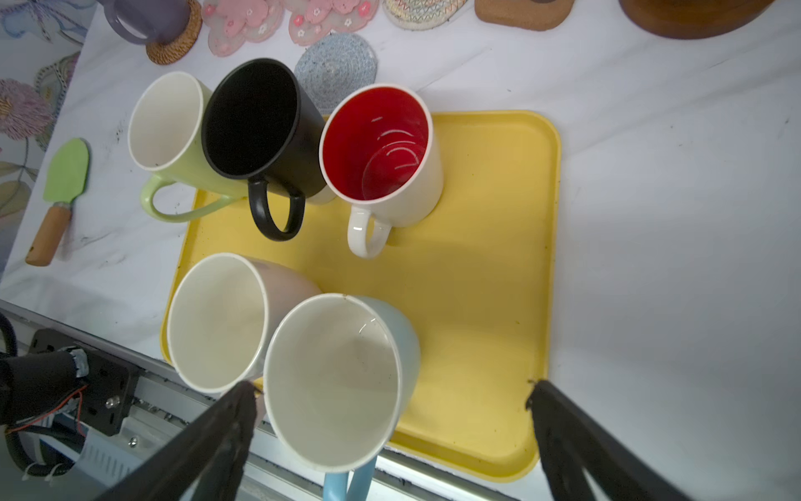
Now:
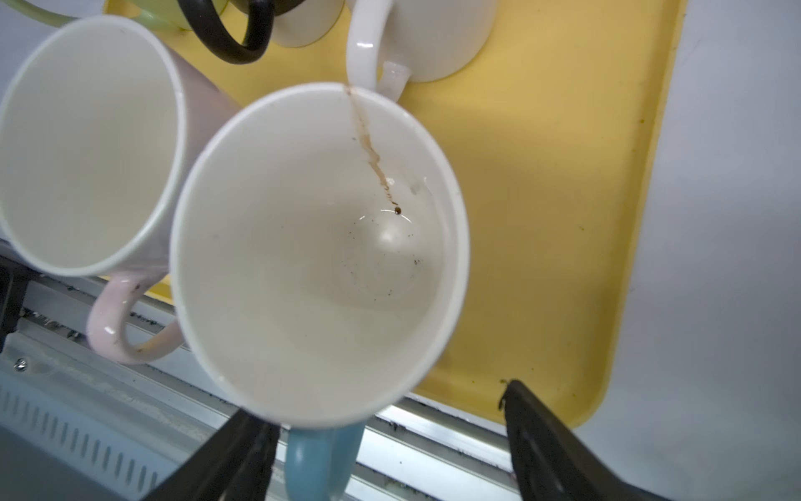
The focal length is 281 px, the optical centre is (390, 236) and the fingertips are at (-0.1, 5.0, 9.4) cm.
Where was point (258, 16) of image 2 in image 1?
[295, 211]
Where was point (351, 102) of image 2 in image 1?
[346, 300]
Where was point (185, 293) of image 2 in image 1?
[271, 403]
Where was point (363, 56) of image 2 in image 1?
[357, 235]
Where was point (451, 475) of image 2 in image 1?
out of view
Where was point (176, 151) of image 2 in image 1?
[264, 322]
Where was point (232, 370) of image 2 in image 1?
[298, 445]
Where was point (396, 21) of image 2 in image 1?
[375, 214]
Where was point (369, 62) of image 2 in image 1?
[361, 239]
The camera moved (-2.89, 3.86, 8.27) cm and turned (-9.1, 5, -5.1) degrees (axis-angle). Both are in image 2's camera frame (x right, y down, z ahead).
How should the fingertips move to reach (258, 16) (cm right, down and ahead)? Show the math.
In image 1: (295, 211)
Lens distortion: small, but non-square pixels can throw off triangulation
Depth: about 15.2 cm
Right of the camera: about -7.1 cm
Down from the camera: about -11.1 cm
Offset = (right, down, depth) - fingertips = (-7.1, -11.1, 15.2) - (-0.1, 5.0, 9.4) = (-7.0, -16.1, 5.8) cm
Between the fingers? no
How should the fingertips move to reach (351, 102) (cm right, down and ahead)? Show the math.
In image 1: (346, 300)
Lens distortion: small, but non-square pixels can throw off triangulation
Depth: about 7.8 cm
Right of the camera: about -1.1 cm
Down from the camera: about -3.5 cm
Offset = (right, down, depth) - fingertips = (-1.1, -3.5, 7.8) - (-0.1, 5.0, 9.4) = (-1.0, -8.5, -1.6) cm
Between the fingers? no
